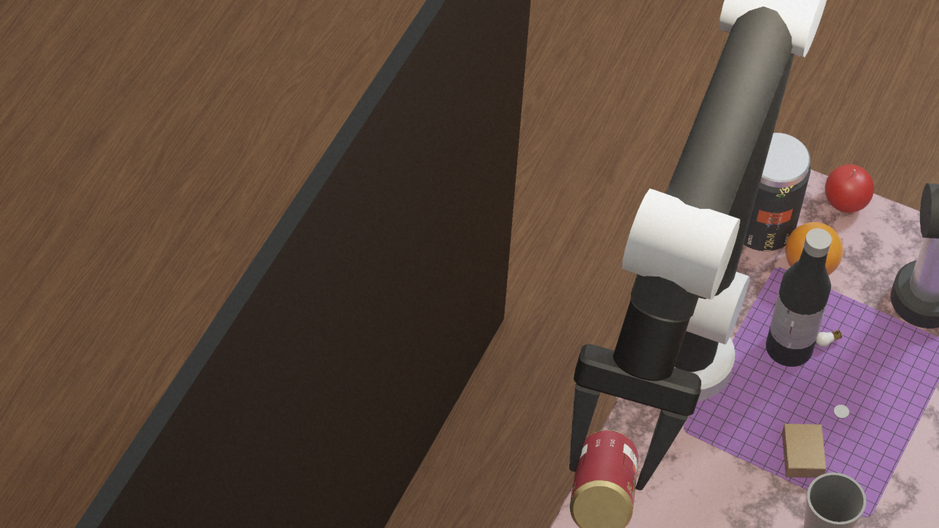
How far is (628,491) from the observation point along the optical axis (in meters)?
2.351

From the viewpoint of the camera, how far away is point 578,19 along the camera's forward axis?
13.234ft

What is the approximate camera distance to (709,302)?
266.3cm

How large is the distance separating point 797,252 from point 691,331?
24.9cm

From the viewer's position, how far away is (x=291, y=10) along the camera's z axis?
402.2 cm

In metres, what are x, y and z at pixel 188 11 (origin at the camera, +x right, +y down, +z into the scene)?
(-0.500, -0.449, 4.013)

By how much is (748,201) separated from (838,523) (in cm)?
38.5

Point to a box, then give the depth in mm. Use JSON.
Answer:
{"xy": [803, 450], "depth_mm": 2736}

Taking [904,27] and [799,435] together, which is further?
[904,27]

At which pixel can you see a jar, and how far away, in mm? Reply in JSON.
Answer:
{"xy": [779, 194], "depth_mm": 2832}

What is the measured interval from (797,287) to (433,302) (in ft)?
2.094

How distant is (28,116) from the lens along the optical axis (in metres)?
3.861

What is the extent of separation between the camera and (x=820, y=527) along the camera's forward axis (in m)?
2.612

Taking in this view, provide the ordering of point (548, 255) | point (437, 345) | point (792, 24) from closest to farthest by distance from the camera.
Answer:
point (792, 24)
point (437, 345)
point (548, 255)

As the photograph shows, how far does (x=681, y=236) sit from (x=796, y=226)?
28.19 inches

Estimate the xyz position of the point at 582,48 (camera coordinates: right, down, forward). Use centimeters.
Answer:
(19.9, -38.0, 399.4)

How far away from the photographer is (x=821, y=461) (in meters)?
2.728

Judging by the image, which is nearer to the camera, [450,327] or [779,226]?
[779,226]

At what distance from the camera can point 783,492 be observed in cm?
272.8
